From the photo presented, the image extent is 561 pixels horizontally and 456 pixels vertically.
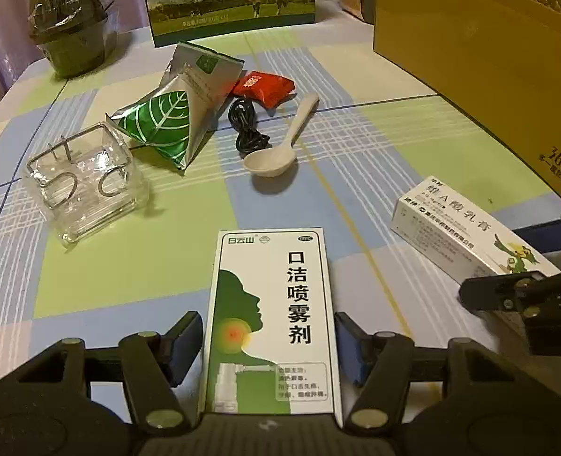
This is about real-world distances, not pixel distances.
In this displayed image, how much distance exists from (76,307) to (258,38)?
1.492 ft

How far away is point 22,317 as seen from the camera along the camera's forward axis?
180 millimetres

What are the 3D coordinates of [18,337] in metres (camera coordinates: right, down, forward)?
(-0.168, 0.070, 0.170)

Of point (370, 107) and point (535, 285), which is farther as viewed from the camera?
point (370, 107)

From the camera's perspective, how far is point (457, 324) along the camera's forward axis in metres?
0.17

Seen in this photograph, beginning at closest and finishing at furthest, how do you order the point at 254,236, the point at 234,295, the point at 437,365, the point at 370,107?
1. the point at 437,365
2. the point at 234,295
3. the point at 254,236
4. the point at 370,107

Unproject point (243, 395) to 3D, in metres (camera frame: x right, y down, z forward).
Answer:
(-0.013, 0.062, 0.119)

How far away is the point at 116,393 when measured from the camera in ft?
0.49

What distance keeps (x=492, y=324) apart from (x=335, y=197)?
0.14m

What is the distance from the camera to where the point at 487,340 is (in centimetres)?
16.3

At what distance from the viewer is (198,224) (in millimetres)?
233

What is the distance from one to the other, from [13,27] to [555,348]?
5.621 ft

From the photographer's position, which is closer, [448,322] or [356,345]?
[356,345]

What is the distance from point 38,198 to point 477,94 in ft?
1.32

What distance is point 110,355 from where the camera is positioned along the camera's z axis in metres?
0.09

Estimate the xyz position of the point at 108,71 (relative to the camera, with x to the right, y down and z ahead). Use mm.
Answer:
(-251, -232, 436)

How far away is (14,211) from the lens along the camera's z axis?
0.823ft

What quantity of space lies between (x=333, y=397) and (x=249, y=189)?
0.17m

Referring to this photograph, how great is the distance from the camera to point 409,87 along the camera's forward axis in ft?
1.19

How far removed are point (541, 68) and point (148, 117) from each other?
337 millimetres

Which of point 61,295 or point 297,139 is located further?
point 297,139

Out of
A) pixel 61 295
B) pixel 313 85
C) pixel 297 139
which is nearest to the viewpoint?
pixel 61 295

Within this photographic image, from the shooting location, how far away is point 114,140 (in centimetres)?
23.4
